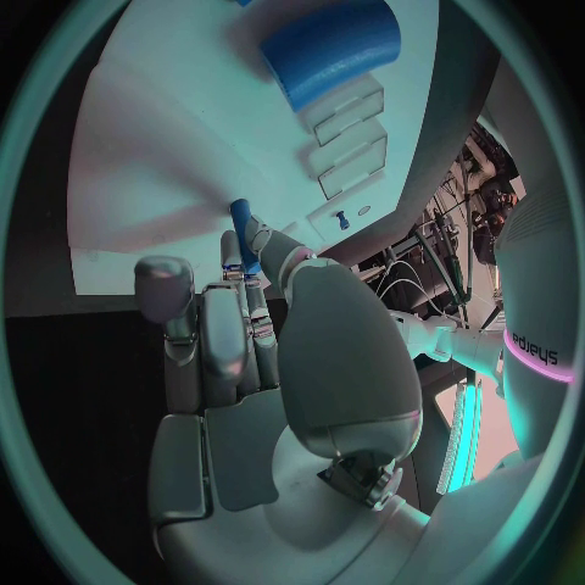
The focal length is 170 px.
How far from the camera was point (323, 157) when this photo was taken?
0.11 m

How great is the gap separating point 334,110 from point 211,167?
0.09 m

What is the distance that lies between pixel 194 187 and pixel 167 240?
0.06 meters

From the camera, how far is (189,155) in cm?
8.0

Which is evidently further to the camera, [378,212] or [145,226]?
[378,212]

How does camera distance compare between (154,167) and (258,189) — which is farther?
(258,189)

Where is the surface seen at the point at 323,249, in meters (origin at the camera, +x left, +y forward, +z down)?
(-0.075, 0.343, -0.072)

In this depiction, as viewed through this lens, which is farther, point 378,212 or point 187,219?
point 378,212

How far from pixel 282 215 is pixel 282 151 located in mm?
77

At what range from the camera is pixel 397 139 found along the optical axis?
0.395 feet

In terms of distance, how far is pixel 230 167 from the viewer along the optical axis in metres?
0.10

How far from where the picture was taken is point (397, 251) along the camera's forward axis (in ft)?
3.99

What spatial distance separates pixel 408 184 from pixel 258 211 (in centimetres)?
26.0

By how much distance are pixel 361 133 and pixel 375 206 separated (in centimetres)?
17.8

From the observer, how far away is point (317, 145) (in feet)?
0.38

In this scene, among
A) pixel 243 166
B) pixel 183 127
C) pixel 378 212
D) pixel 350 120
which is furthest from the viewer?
pixel 378 212

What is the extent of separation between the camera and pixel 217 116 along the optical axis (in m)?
0.07

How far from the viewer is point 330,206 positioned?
0.20 metres

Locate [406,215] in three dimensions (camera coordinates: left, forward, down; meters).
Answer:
(-0.321, 0.360, -0.166)

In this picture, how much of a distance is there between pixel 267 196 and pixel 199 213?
6.6cm

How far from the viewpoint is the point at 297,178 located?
0.14 m

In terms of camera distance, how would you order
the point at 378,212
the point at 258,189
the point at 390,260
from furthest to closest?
1. the point at 390,260
2. the point at 378,212
3. the point at 258,189

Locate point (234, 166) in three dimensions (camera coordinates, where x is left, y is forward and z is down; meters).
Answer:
(0.040, 0.105, -0.075)
